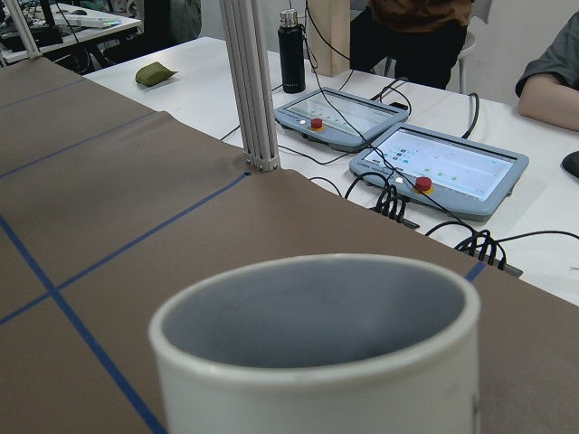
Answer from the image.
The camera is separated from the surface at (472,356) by 110 mm.
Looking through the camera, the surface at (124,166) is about 805 mm away.
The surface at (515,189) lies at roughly 810 mm from the camera.
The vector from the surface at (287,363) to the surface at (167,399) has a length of 59 mm.
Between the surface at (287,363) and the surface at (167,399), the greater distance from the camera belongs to the surface at (287,363).
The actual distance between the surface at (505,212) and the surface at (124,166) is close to 716 mm.
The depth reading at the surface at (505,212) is 760 mm.
